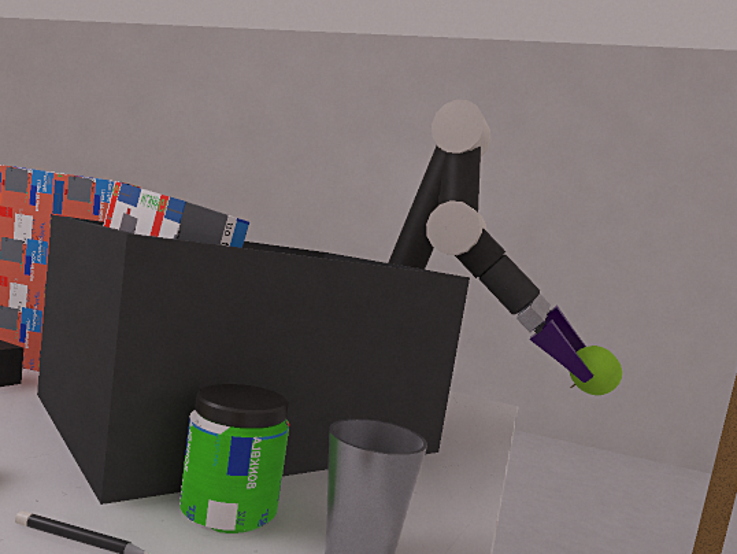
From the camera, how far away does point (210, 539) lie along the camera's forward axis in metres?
0.413

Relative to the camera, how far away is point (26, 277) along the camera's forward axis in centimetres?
75.6

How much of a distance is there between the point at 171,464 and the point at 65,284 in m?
0.240

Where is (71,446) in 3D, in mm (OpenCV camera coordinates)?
(-285, 163, 520)

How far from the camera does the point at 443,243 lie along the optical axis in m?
0.798

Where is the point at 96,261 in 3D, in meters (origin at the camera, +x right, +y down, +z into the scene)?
(-0.239, -0.013, 0.489)

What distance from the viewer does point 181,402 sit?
47.0 cm

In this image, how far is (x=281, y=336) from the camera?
20.69 inches

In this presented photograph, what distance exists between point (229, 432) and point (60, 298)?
30.0cm

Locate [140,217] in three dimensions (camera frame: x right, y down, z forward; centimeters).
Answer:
(-22.3, -5.7, 54.8)

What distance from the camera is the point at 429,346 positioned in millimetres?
655

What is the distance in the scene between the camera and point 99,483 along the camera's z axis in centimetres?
44.3

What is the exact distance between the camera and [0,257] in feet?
2.494

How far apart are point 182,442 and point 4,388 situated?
1.137 ft

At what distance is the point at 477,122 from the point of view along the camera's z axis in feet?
2.660
